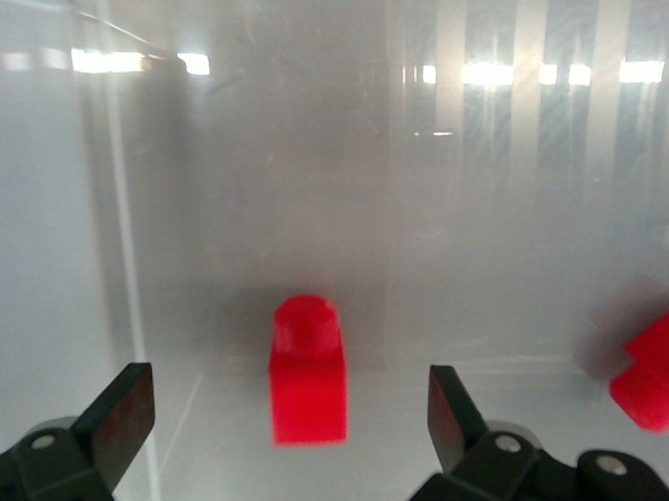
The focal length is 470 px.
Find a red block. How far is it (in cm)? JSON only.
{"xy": [308, 371], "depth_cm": 18.4}
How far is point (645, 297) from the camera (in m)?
0.22
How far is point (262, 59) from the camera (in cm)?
19.0
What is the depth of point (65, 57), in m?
0.19
